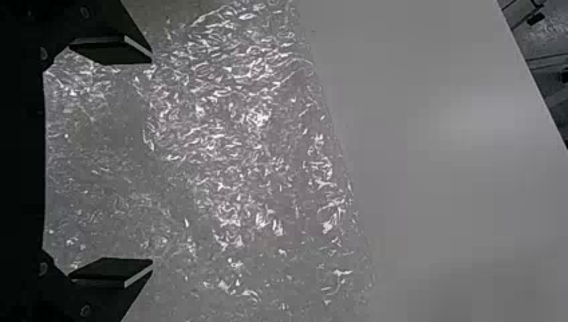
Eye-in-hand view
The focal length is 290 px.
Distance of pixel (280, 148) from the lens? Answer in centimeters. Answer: 20.2 centimeters.
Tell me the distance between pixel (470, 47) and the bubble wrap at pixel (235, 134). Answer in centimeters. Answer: 26.2 centimeters.
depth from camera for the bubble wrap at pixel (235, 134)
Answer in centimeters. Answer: 19.6 centimeters.
